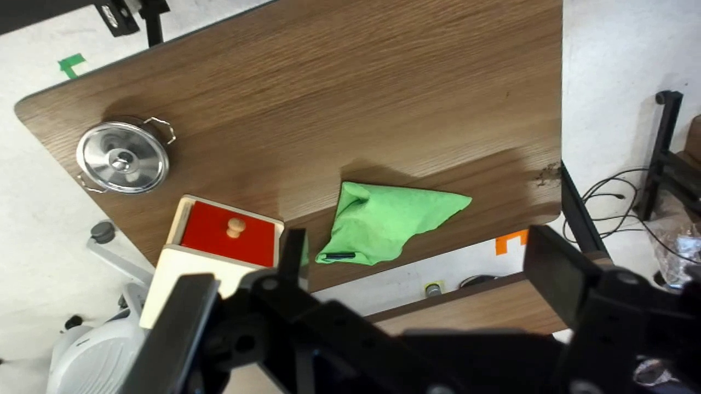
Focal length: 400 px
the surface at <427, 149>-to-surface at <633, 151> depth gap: 90.5 centimeters
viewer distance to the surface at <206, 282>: 11.1 centimeters
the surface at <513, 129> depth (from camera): 54.2 centimeters
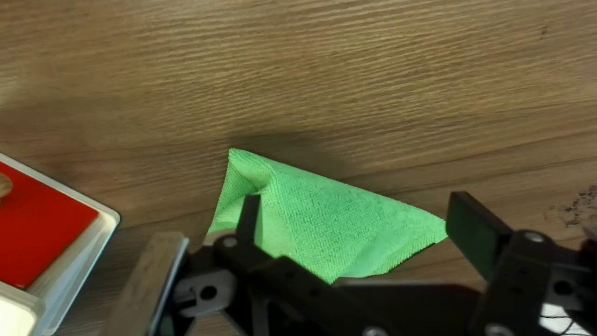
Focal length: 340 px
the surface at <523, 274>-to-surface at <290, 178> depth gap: 16.6 centimeters
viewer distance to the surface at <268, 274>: 9.0 centimeters
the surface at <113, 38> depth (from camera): 24.4 centimeters
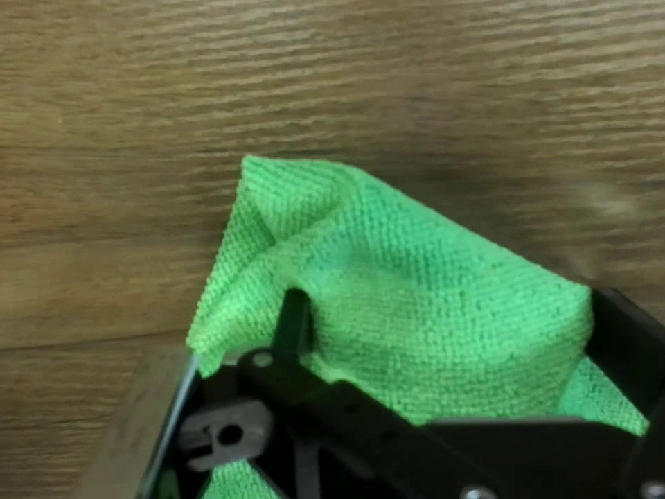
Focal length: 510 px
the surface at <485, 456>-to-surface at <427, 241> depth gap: 5.2 centimeters
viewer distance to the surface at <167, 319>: 17.8 centimeters
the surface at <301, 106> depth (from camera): 14.8 centimeters
